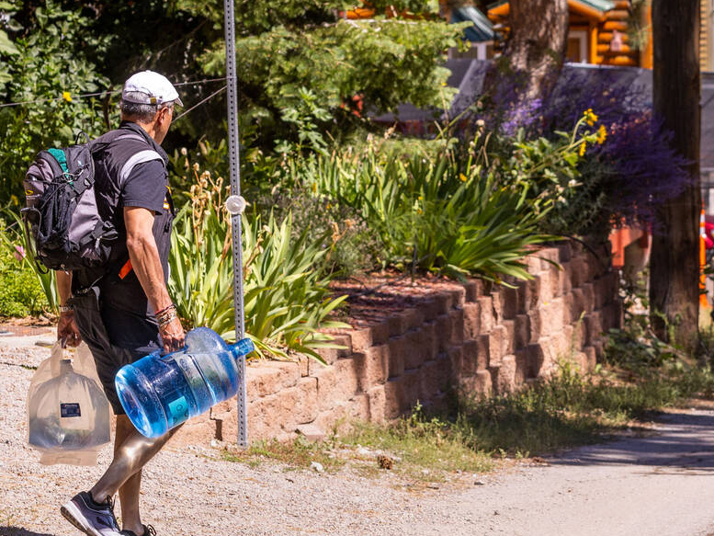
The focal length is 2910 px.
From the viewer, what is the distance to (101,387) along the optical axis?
11.5 meters

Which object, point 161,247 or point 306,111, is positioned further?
point 306,111

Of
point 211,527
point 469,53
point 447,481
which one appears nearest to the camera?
point 211,527

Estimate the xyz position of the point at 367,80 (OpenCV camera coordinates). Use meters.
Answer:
(0.09, -1.60, 24.92)

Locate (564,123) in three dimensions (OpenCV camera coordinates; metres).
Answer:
(1.90, -1.32, 26.72)

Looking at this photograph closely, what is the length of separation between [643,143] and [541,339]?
266 cm

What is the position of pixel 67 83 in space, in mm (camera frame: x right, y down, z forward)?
(-2395, -1528, 24138)

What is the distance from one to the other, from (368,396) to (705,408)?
583 cm

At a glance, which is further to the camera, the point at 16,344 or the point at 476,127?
the point at 476,127

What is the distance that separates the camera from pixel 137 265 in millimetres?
10365

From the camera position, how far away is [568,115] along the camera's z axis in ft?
87.6

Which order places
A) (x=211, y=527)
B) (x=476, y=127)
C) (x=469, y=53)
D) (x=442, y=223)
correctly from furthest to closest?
(x=469, y=53) > (x=476, y=127) > (x=442, y=223) > (x=211, y=527)

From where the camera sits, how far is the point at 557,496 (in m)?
15.5

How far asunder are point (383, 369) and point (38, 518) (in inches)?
262

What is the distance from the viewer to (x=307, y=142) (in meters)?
26.1

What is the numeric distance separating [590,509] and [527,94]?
1445 centimetres

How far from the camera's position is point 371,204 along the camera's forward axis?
2240 centimetres

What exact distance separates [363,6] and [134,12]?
2.36 metres

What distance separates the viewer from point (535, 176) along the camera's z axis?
25.8 meters

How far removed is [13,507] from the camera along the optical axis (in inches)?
485

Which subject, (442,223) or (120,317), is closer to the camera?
(120,317)

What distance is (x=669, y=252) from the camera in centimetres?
2708

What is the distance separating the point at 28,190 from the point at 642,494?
5.89m
